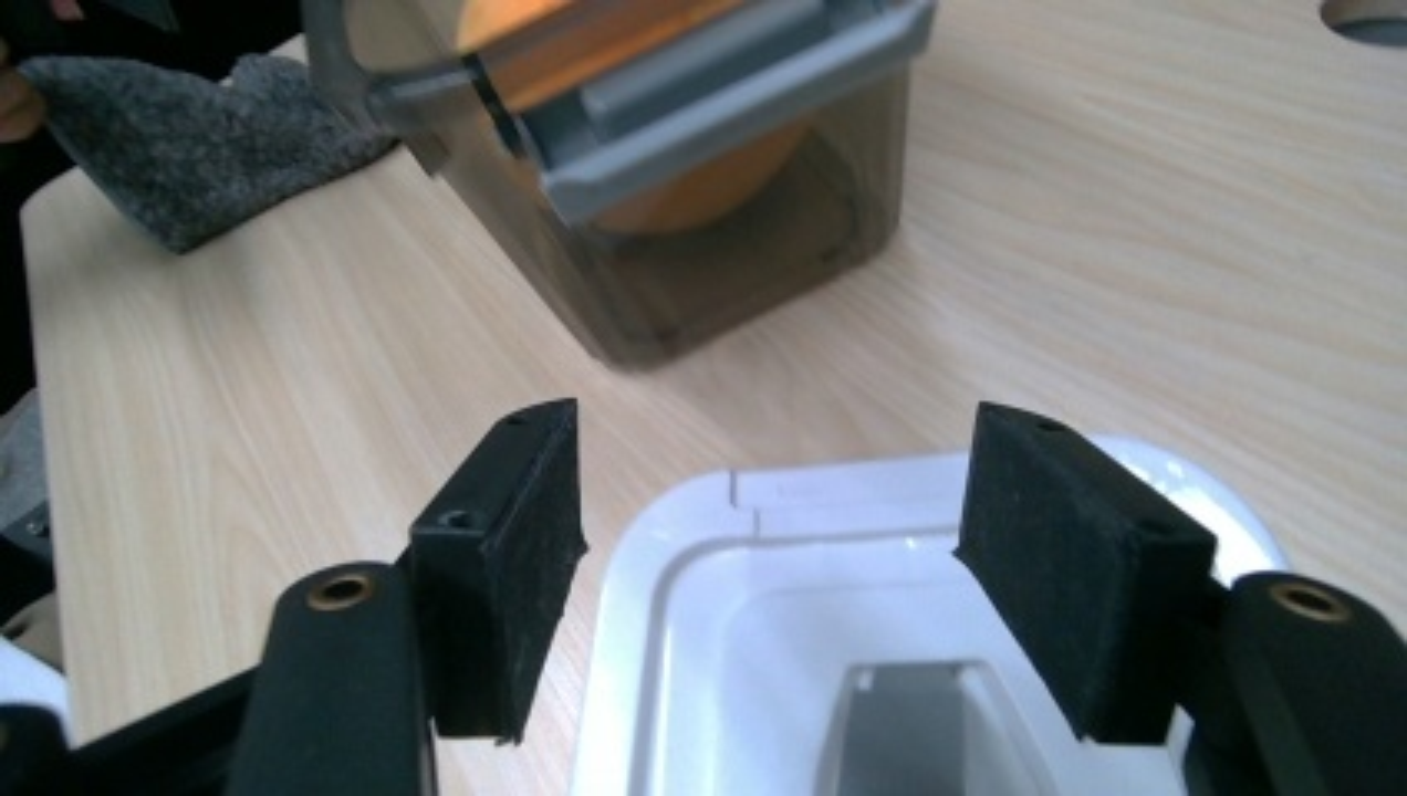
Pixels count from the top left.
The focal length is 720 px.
The span of the grey knitted cloth seen at (197, 150) from edge to edge is 79 mm.
The distance between the lens and the grey knitted cloth seen at (197, 150) is 370 mm.
